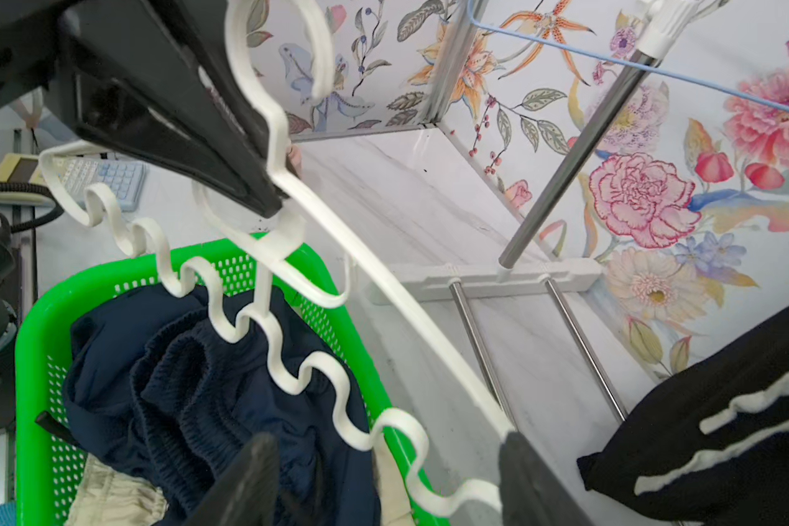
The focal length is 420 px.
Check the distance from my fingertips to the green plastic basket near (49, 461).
32.4cm.
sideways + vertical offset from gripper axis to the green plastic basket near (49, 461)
Left: 23.7cm / down: 18.2cm.
